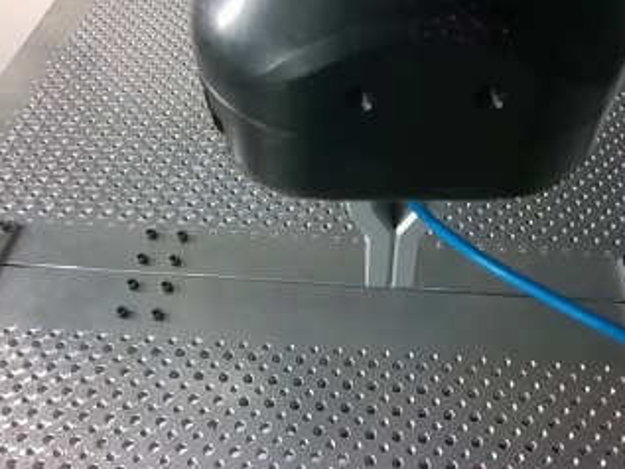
**Question:** The spot at pixel column 590, row 247 vs the spot at pixel column 415, row 369, which is nearer the lens?
**Answer:** the spot at pixel column 415, row 369

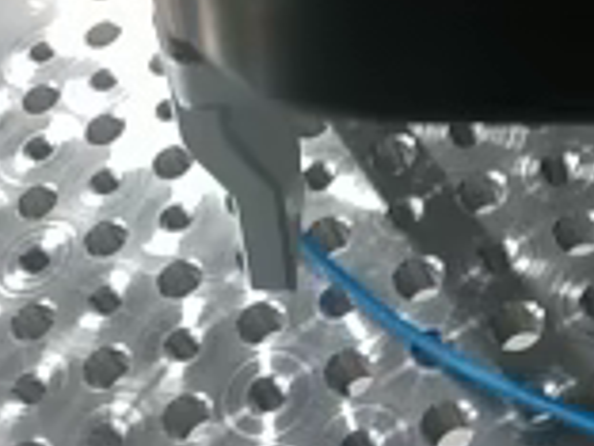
**Question:** The spot at pixel column 508, row 314 vs the spot at pixel column 104, row 40, which is nearer the lens?
**Answer:** the spot at pixel column 508, row 314

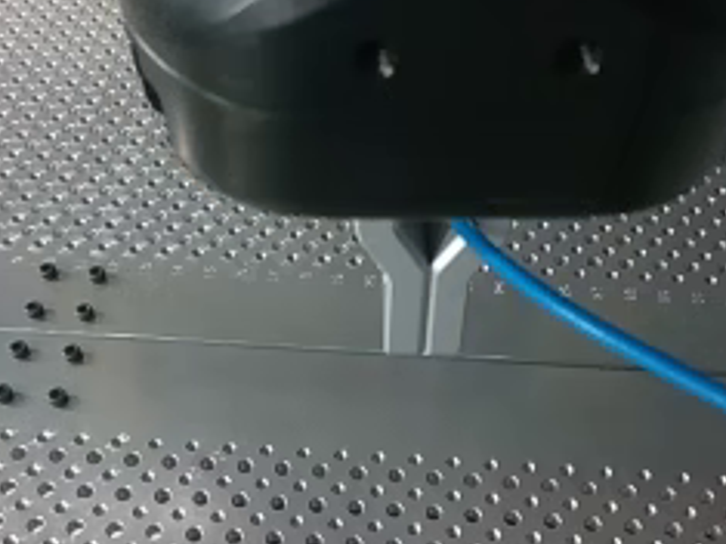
**Question:** The spot at pixel column 35, row 137 vs the spot at pixel column 603, row 434, which is nearer the lens?
**Answer:** the spot at pixel column 603, row 434

